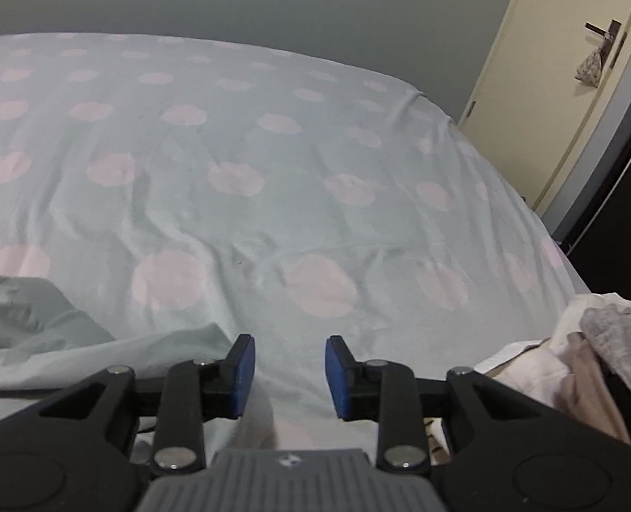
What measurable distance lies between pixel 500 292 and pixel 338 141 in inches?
13.65

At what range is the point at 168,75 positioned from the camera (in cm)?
66.6

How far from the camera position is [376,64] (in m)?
1.852

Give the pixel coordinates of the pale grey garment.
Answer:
(53, 349)

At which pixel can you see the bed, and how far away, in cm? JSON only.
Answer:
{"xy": [246, 151], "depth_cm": 51.7}

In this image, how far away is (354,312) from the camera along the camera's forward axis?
0.364 meters

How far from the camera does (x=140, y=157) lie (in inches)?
17.49

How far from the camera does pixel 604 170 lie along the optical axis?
1.349 m

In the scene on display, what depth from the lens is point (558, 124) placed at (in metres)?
1.513

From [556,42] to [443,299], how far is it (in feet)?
6.045

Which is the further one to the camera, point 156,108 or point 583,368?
point 156,108

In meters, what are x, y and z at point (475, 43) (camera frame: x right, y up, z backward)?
(0.932, 1.208, -1.870)

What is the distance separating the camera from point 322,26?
1645 mm

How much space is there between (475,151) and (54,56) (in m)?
0.978

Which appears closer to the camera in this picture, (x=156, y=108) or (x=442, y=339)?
(x=442, y=339)

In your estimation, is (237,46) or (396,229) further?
(237,46)

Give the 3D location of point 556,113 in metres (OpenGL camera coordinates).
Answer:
(1.158, 0.668, -1.516)

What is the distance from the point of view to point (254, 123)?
58.5cm

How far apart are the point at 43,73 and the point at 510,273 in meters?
0.891

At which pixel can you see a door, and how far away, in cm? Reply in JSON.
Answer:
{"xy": [575, 46], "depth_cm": 133.4}
